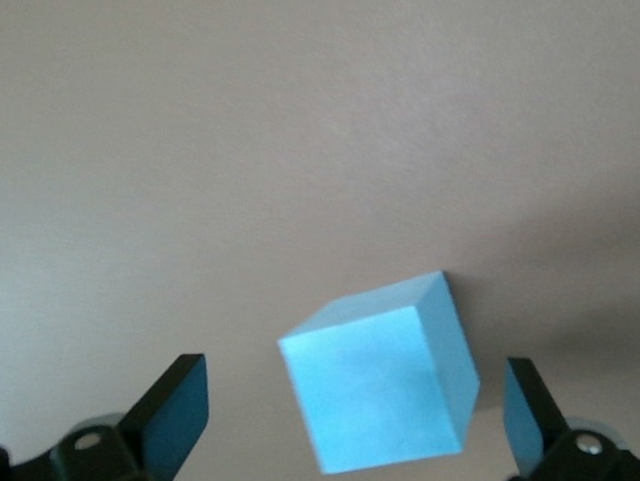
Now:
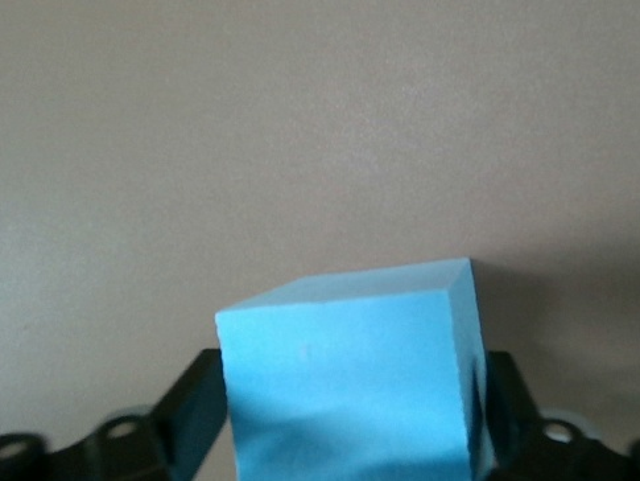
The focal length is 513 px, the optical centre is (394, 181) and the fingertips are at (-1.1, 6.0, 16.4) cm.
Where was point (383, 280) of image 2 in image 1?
[382, 299]
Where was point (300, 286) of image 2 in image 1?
[327, 310]
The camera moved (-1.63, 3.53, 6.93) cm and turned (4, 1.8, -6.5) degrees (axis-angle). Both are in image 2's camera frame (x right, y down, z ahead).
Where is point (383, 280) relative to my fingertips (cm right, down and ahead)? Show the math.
In image 1: (382, 299)
Lens distortion: small
Without the rotation = (382, 299) rotated by (-4, -1.8, 6.5) degrees = (350, 334)
Shift in y = 334 - 280 = 54 px
Pixels from centre = 334 - 181 = 153 px
Depth = (focal length · move down - pixels from centre · move ahead) / shift = (513 · 3.53 - 153 · 6.93) / 54 = (1810.89 - 1060.29) / 54 = 750.6 / 54 = 13.9 cm
Right of the camera = (x - centre x) · depth / focal length = (383 - 394) · 13.9 / 513 = -0.3 cm
Down from the camera = (y - centre y) · depth / focal length = (280 - 181) · 13.9 / 513 = 2.7 cm
Offset = (right, down, depth) - fingertips = (-0.3, 2.7, 13.9) - (-1.1, 6.0, 16.4) = (0.8, -3.3, -2.5) cm
Between the fingers? no
